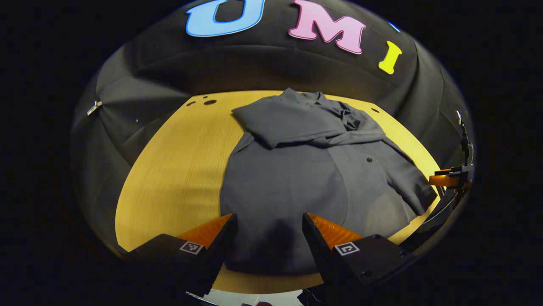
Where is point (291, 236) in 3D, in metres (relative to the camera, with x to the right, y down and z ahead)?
(0.028, 0.121, 0.148)

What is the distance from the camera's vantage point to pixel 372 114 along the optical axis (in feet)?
1.676

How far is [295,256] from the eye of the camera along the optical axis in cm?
12.6

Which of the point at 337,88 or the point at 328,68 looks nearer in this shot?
the point at 328,68

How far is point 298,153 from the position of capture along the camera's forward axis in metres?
0.261

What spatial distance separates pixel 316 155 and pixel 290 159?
0.055 metres

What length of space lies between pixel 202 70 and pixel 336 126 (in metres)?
0.570

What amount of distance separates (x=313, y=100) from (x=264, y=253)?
0.585 m

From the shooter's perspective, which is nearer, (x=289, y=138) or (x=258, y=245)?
(x=258, y=245)

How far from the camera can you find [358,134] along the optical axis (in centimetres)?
28.5

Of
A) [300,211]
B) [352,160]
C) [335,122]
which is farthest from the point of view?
[335,122]

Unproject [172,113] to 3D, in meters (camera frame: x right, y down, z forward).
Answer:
(-0.500, -0.241, 0.529)

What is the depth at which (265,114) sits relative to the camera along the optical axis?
0.321 m

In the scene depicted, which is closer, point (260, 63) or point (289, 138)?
point (289, 138)

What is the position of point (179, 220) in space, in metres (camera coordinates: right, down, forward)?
(-0.141, 0.115, 0.152)

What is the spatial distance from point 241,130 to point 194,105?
1.051 ft

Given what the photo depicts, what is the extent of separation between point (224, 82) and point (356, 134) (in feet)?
1.871

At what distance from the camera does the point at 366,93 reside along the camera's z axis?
577 millimetres

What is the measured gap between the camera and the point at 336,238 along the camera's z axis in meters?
0.081

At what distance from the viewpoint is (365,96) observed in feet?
1.963

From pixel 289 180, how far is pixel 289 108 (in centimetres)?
21.6

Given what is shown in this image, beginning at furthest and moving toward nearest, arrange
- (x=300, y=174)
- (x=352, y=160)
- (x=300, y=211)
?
1. (x=352, y=160)
2. (x=300, y=174)
3. (x=300, y=211)

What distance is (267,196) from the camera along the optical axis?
7.61 inches
